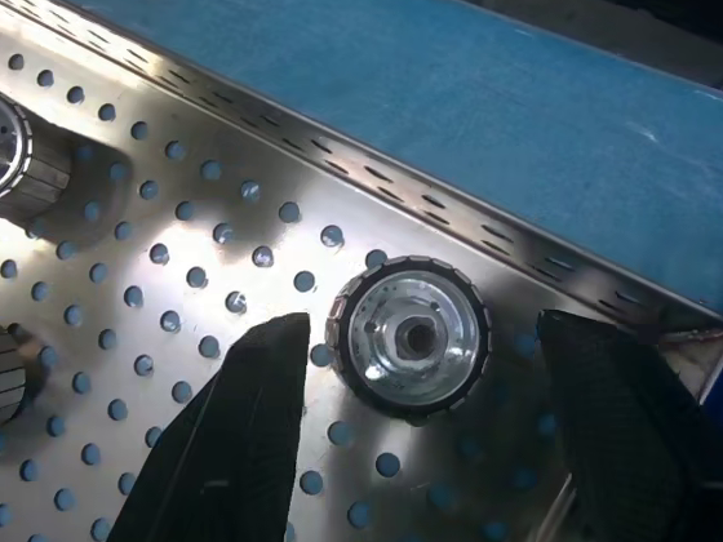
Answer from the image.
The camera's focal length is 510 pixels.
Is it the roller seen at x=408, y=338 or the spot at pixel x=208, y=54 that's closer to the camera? It's the roller seen at x=408, y=338.
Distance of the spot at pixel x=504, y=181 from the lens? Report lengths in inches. 5.1 inches or so.
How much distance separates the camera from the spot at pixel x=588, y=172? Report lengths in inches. It's about 5.0 inches away.
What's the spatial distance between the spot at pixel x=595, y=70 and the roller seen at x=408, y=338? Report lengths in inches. 3.4 inches or so.
